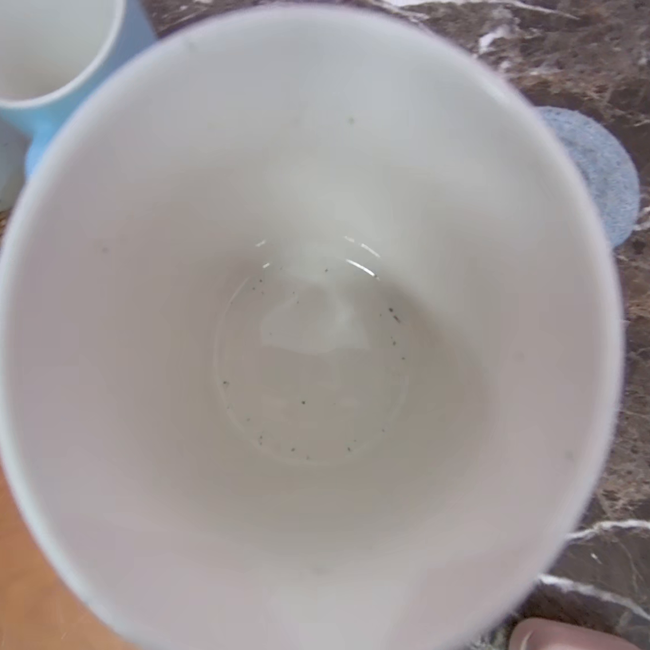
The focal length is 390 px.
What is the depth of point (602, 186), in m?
0.235
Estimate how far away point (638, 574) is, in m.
0.214
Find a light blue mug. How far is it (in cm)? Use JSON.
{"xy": [28, 53], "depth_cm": 19.7}
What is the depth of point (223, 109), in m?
0.062
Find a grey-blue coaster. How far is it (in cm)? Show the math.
Pixel: (598, 153)
Edge pixels: (570, 110), (634, 226)
Size in pixels = √((634 - 570)² + (226 - 110)²) = 132 px
Physical size ≈ 7.8 cm
Distance from the camera = focal length × physical size / size in pixels = 390 × 7.8 / 132 = 23.0 cm
